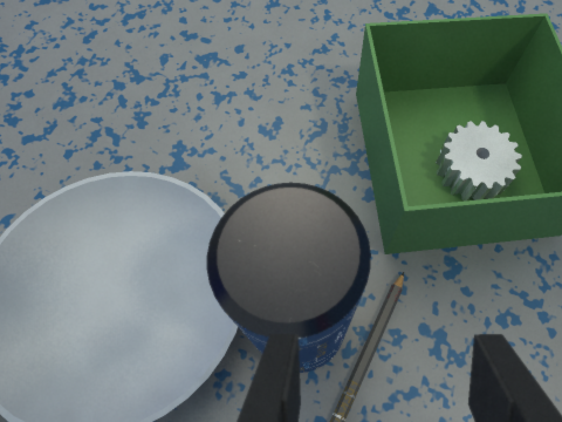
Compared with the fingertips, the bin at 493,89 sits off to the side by 0.106 m to the right.
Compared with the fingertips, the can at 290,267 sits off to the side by 0.026 m to the left.
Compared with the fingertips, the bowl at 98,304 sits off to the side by 0.152 m to the left.
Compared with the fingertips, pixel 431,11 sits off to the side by 0.065 m to the right.
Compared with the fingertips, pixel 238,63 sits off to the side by 0.091 m to the left.
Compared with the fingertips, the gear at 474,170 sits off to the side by 0.074 m to the right.
